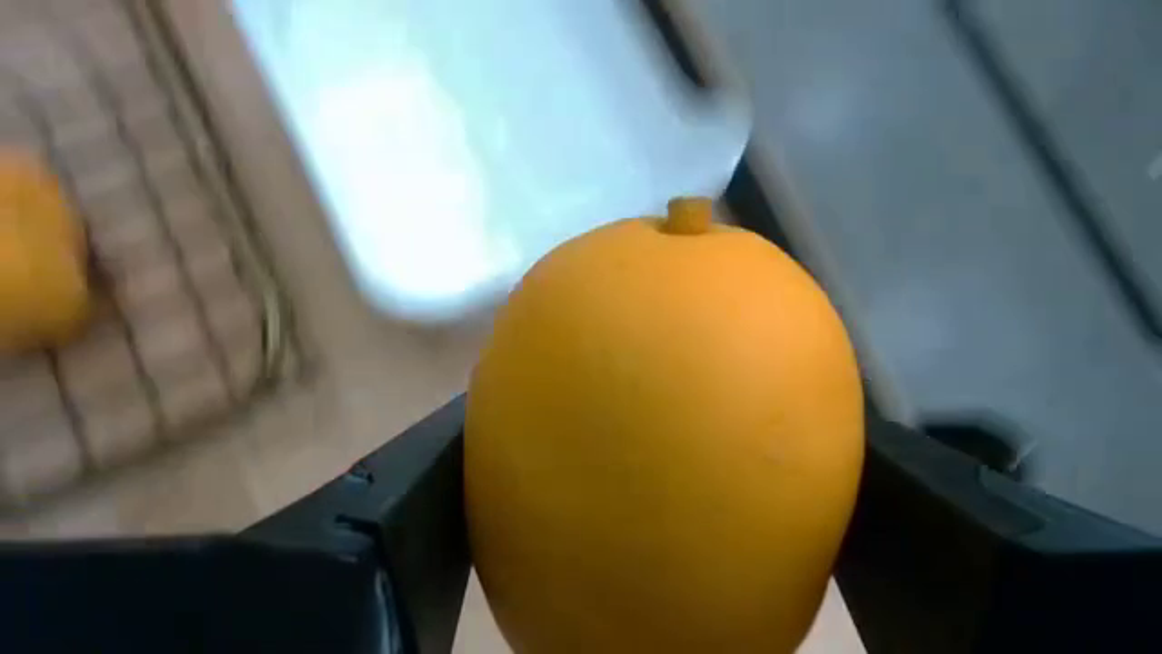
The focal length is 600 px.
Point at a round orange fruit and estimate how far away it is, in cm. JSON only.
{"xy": [667, 431], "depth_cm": 6.6}
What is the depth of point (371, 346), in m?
0.253
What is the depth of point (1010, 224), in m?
1.301
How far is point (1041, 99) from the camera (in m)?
1.384
